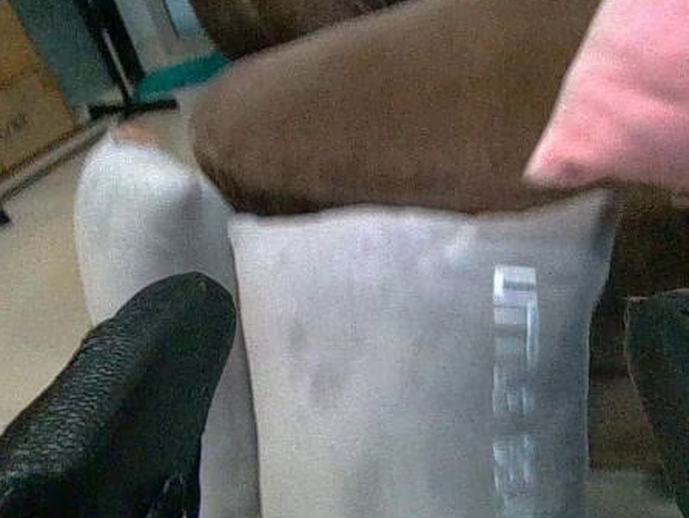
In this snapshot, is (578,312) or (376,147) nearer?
(578,312)

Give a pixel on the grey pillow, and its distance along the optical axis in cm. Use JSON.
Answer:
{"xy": [415, 401], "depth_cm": 35.1}

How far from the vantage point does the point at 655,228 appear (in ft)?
1.218

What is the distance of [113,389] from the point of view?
67 mm

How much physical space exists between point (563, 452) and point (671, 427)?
0.885ft

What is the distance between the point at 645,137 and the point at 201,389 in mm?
244

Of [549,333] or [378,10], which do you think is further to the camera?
[378,10]

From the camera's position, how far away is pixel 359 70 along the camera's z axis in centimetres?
51.6

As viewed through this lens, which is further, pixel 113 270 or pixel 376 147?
pixel 113 270

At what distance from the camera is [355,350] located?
1.230ft

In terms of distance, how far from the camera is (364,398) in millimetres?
369

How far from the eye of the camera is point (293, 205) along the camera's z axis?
50.3 cm

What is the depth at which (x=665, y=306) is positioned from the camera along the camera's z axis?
9.0cm

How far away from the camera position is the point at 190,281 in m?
0.094

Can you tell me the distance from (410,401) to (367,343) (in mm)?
43

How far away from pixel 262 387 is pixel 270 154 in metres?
0.189

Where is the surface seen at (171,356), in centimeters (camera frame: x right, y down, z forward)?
(-2.1, 1.2, 7.7)

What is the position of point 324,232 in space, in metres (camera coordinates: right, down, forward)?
(-0.013, -0.018, 0.418)
